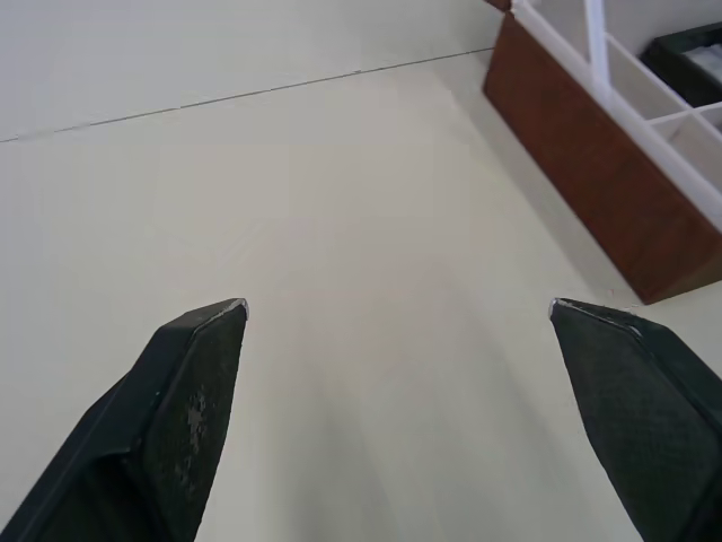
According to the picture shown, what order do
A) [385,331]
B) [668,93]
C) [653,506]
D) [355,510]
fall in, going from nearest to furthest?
[653,506] < [355,510] < [385,331] < [668,93]

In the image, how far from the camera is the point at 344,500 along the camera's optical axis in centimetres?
15.4

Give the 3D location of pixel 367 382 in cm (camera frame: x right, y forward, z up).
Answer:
(0.2, 17.9, -4.5)

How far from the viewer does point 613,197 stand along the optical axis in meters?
0.21

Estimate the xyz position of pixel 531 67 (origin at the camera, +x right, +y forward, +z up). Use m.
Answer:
(0.091, 0.238, 0.108)

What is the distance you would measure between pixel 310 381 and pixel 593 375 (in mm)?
115

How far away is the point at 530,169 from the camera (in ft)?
0.83

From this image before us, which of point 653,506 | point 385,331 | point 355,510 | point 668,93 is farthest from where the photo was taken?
point 668,93

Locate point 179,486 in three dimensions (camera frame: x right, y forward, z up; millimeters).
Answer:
(-26, 64, -32)

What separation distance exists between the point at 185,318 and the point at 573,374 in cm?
7.8

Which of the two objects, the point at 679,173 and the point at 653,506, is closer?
the point at 653,506

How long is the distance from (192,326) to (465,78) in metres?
0.28

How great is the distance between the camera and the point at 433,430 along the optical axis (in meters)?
0.17

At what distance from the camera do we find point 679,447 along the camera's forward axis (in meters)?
0.06

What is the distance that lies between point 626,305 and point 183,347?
204 millimetres

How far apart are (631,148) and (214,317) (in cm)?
19.3

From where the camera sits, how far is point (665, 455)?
65 mm

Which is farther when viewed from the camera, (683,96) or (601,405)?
(683,96)

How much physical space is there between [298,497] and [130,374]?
0.11 m

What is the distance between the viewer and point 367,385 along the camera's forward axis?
0.585 ft

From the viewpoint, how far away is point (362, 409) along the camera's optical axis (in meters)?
0.17

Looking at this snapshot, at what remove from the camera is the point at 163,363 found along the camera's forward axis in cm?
6.6
